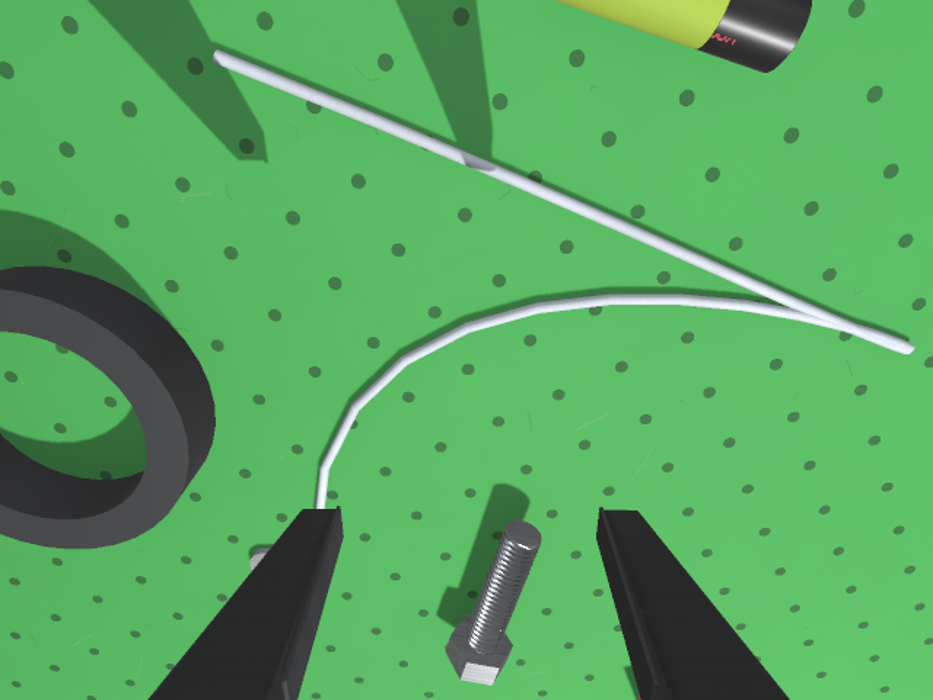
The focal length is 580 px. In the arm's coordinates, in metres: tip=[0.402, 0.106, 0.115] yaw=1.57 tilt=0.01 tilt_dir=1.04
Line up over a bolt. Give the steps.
Bolt: at (494, 608)
Spot straight below the gripper: (468, 358)
Offset right in the image ≈ 0.010 m
Offset up in the image ≈ -0.107 m
Image right, in the arm's axes = (cos(yaw), sin(yaw)) = (cos(1.57), sin(1.57)) = (0.001, 1.000)
Image up, in the arm's axes = (-sin(yaw), cos(yaw)) = (-1.000, 0.001)
Move = offset right × image right + offset up × image up = 0.010 × (0.001, 1.000) + (-0.107) × (-1.000, 0.001) = (0.107, 0.010) m
Goal = tip + move = (0.402, 0.106) + (0.107, 0.010) = (0.509, 0.116) m
Distance to move = √(0.107² + 0.010²) = 0.107 m
Already lined up (within 0.02 m)? 0.107 ≥ 0.02, so no
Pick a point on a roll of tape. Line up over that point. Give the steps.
Roll of tape: at (150, 387)
Spot straight below the gripper: (468, 358)
Offset right in the image ≈ -0.106 m
Offset up in the image ≈ 0.001 m
Image right, in the arm's axes = (cos(yaw), sin(yaw)) = (cos(1.57), sin(1.57)) = (0.001, 1.000)
Image up, in the arm's axes = (-sin(yaw), cos(yaw)) = (-1.000, 0.001)
Move = offset right × image right + offset up × image up = -0.106 × (0.001, 1.000) + 0.001 × (-1.000, 0.001) = (-0.001, -0.106) m
Goal = tip + move = (0.402, 0.106) + (-0.001, -0.106) = (0.401, 0.000) m
Distance to move = √((-0.001)² + (-0.106)²) = 0.106 m
Already lined up (within 0.02 m)? 0.106 ≥ 0.02, so no
